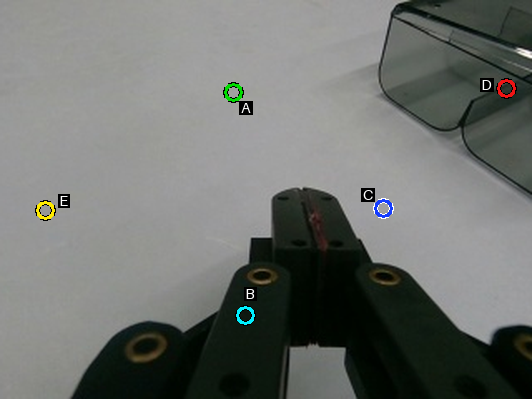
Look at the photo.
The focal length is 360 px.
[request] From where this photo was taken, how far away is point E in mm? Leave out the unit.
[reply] 159
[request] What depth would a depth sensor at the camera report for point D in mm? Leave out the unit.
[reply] 160
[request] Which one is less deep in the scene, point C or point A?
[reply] point C
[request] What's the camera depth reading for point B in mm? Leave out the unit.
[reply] 61
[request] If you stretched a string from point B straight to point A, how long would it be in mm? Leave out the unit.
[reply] 185
